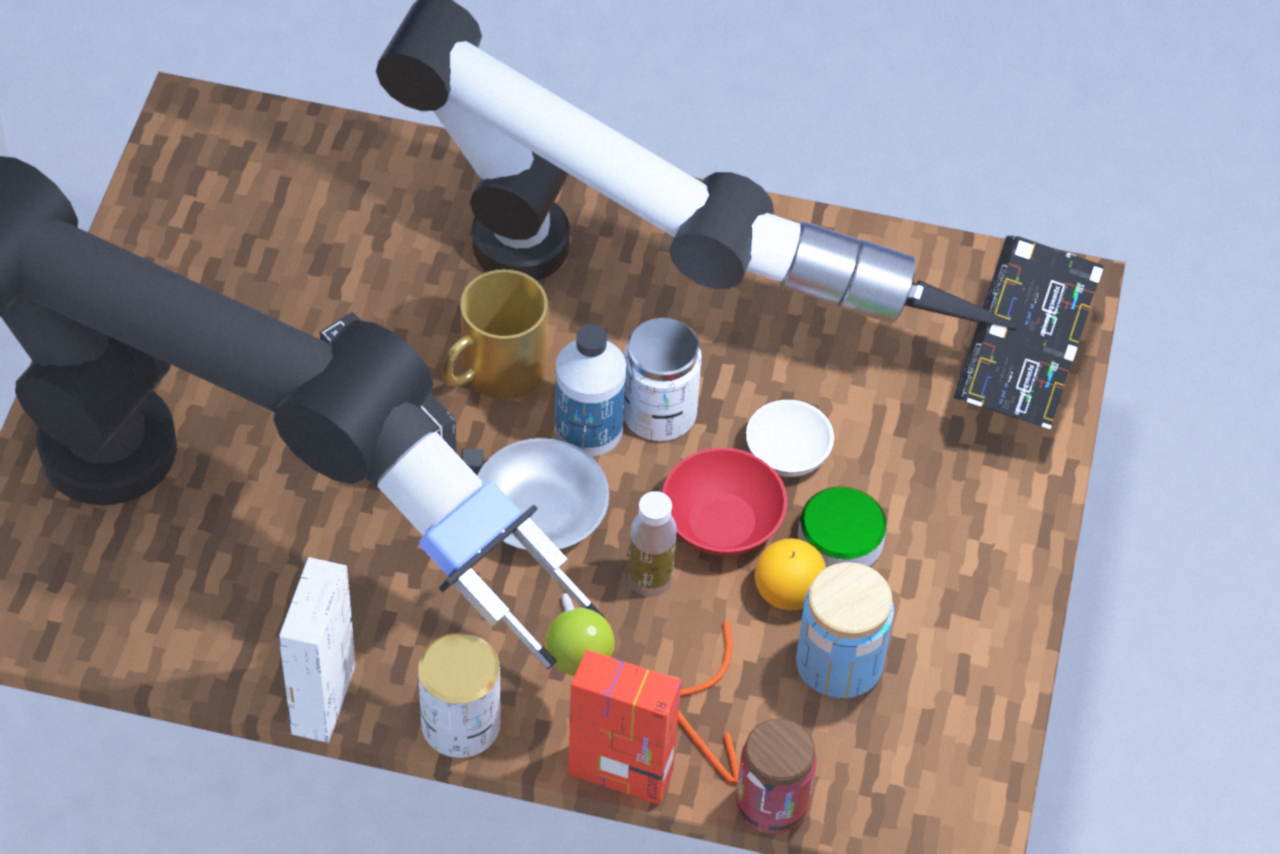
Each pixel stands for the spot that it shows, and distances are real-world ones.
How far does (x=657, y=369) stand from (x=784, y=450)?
0.17 metres

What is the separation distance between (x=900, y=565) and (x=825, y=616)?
20.4cm

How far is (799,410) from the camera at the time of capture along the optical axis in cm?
292.6

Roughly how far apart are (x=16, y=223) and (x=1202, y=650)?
1.89m

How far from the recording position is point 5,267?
103.98 inches

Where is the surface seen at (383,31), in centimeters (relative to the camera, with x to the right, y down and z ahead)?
(-39.8, -61.3, 451.2)

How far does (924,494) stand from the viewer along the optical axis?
114.28 inches

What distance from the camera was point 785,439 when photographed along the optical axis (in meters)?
2.93

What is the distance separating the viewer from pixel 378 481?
2.67 m

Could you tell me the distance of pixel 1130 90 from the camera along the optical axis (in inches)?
176.88

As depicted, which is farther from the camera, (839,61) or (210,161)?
(839,61)

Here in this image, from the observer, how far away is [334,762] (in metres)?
3.77

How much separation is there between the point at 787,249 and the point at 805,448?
0.752ft

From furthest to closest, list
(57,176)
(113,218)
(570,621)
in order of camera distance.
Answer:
(57,176)
(113,218)
(570,621)

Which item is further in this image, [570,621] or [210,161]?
[210,161]

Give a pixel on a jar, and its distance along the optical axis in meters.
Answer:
(844, 631), 2.665 meters

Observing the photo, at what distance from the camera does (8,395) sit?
4.09m

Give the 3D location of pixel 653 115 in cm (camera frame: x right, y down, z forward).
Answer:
(2.1, -47.4, 443.1)

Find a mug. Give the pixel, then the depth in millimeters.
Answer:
(501, 335), 2994 millimeters
